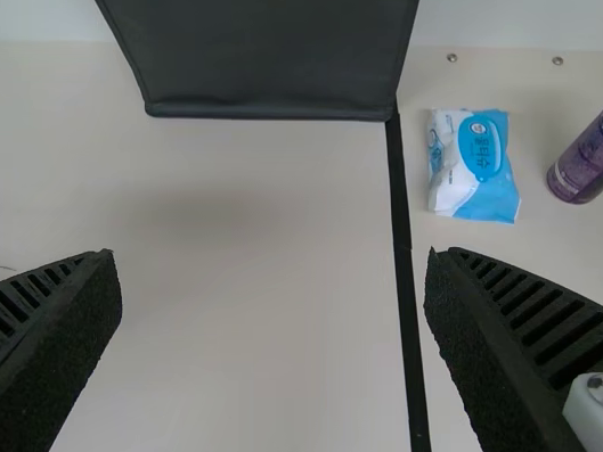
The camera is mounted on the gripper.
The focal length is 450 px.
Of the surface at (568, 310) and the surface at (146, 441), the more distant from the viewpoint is the surface at (146, 441).
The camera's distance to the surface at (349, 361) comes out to 421 mm.
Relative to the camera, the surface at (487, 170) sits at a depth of 449 mm.
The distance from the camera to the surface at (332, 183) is 506 mm.
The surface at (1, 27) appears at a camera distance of 583 mm.
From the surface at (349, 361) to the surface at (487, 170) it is 234 mm.
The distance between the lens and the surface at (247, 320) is 438 mm.
